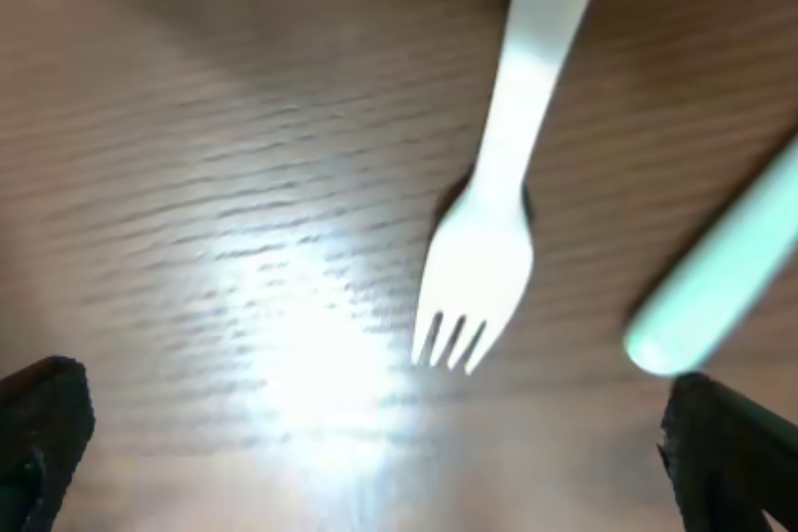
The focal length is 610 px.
**Question:** Would a rule saying the gripper must be to the right of the white utensil @ (706, 295), in the camera's view, be satisfied?
**Answer:** No

**Question:** If the white utensil @ (706, 295) tows the white fork @ (480, 251) behind it, which way is the pair heading in the image, right or left?
**Answer:** Right

